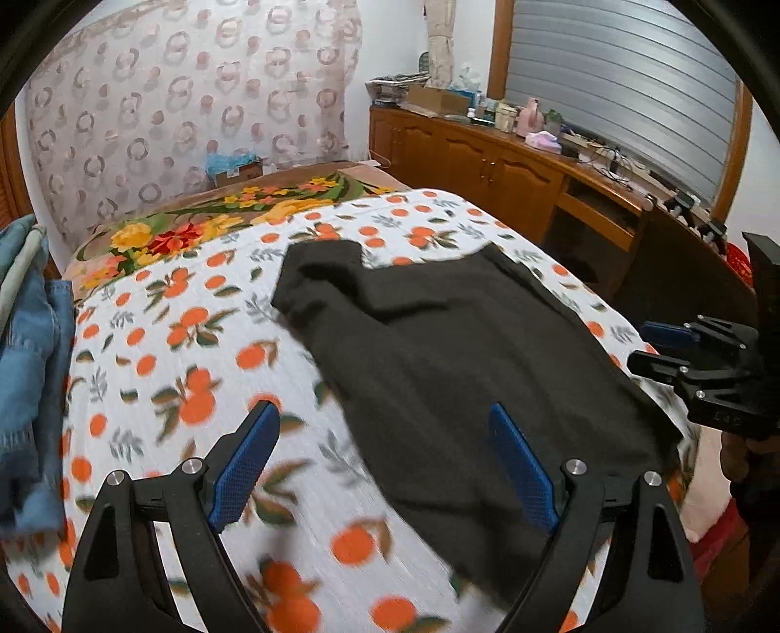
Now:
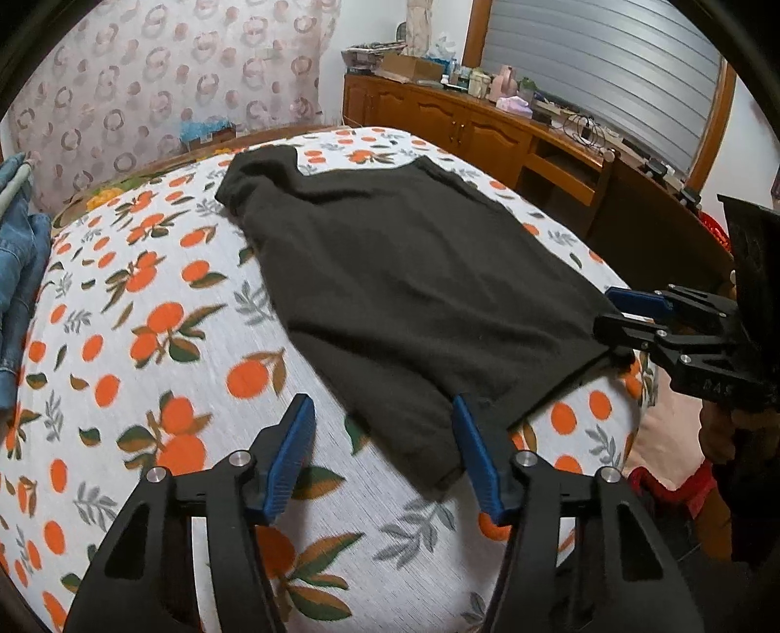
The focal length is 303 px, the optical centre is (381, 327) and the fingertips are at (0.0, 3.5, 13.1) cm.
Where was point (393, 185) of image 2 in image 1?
[467, 288]
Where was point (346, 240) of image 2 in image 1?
[436, 382]
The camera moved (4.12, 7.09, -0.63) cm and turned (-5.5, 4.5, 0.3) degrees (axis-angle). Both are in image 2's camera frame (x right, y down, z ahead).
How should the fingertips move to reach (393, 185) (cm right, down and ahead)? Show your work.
Match in image 1: (467, 288)
Lens distortion: too large to triangulate
Depth by eye ~ 24.0 cm
Right of the camera ~ 1.0 cm
Down from the camera ~ -12.2 cm
Offset = (right, down, depth) - fingertips = (1.0, -12.2, 24.0) - (0.0, 3.5, 13.1) = (1.0, -15.7, 10.9) cm
Would closing now pinch that exact spot? no
